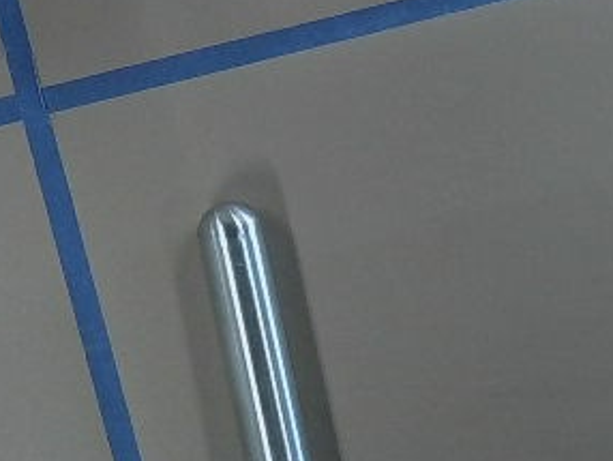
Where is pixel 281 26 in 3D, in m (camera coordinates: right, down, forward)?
(-0.009, -0.076, 0.368)

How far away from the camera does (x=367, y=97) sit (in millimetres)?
374

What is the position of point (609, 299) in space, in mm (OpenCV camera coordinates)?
(118, 26, 392)

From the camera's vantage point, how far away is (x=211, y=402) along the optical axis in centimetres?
37.6

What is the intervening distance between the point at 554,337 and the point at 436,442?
0.061m

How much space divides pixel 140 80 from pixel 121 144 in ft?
0.081

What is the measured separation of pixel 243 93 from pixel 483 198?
10.0 cm

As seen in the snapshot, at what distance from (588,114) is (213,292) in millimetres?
159

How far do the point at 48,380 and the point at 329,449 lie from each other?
10.8 cm

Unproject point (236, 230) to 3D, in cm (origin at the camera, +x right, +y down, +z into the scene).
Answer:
(-2.5, 0.0, 35.5)

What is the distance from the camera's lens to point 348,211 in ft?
1.235

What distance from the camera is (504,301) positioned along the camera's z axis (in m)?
0.387

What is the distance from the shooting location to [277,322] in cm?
36.1

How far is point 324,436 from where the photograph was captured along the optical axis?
38.2 cm

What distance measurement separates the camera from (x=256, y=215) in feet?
1.184

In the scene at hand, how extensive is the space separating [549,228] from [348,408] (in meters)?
0.104

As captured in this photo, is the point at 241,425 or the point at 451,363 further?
the point at 451,363

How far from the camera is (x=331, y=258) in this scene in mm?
377

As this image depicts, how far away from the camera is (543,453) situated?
393 millimetres
